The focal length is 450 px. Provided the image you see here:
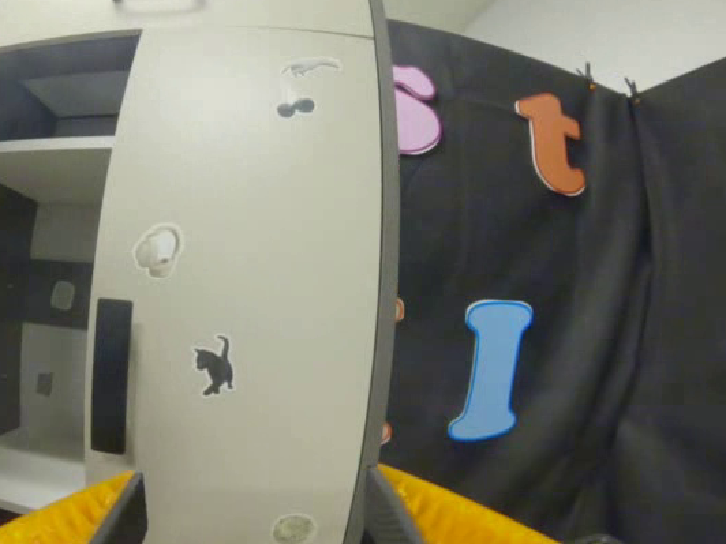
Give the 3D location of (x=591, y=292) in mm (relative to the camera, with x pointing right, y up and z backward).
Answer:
(482, -39, -822)

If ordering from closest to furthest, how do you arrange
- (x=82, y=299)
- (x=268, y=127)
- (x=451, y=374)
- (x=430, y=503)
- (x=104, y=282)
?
1. (x=430, y=503)
2. (x=104, y=282)
3. (x=268, y=127)
4. (x=82, y=299)
5. (x=451, y=374)

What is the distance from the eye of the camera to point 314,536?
1.019 feet

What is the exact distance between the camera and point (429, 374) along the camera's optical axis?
772 mm

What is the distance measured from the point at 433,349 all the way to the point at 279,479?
19.86 inches

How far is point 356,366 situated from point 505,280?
54.9 cm

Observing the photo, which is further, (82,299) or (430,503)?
(82,299)

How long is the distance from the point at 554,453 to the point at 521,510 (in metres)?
0.159

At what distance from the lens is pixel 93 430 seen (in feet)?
0.872

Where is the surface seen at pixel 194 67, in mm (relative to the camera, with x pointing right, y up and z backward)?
(-147, 227, -353)

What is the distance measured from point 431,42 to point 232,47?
0.649 meters

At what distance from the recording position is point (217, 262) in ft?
1.062

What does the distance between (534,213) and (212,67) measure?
67.5cm

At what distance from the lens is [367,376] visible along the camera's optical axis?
34.2cm

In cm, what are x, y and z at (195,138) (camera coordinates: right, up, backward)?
(-13.7, 13.3, -33.7)

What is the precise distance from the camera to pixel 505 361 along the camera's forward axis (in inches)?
31.39

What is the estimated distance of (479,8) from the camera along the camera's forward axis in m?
1.523

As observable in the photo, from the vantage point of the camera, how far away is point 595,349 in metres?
0.800

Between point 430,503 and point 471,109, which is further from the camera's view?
point 471,109

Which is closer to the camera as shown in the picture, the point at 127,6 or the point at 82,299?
the point at 127,6

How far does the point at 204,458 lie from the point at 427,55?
0.925 m

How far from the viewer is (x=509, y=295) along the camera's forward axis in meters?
0.806

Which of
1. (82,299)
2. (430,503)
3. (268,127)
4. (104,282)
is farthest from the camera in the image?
(82,299)
